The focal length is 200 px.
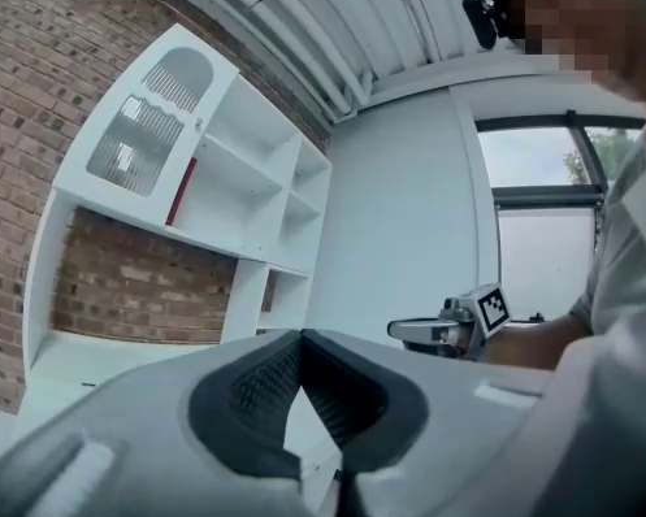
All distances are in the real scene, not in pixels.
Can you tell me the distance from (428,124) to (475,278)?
1067 millimetres

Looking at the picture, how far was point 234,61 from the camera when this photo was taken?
73.9cm

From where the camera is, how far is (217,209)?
0.77m

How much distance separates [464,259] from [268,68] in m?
1.69

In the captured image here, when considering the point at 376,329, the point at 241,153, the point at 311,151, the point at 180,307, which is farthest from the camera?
the point at 376,329

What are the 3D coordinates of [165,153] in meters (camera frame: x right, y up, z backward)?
(-0.419, 0.275, -0.383)

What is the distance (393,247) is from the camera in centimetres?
111.4

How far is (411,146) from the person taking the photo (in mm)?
1165

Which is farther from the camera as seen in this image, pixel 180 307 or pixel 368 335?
pixel 368 335

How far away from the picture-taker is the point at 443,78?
0.98 meters

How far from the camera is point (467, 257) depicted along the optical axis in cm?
89.0

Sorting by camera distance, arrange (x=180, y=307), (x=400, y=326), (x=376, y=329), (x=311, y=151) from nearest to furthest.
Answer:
(x=400, y=326)
(x=180, y=307)
(x=311, y=151)
(x=376, y=329)

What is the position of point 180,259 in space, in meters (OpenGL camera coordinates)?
(-0.601, -0.014, -0.706)

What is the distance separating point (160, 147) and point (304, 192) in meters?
0.82

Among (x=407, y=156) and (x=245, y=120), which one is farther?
(x=407, y=156)

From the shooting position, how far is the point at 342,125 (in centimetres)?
156.2

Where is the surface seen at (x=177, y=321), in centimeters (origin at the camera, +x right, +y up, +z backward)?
(-62.3, -29.0, -70.9)

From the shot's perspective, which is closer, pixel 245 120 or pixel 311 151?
pixel 245 120

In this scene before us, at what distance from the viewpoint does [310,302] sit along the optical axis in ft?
4.34

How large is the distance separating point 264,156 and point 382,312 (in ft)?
3.49

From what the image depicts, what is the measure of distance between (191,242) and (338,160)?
1307 mm

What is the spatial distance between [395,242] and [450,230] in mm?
305

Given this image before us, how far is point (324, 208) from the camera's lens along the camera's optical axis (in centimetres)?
102.6
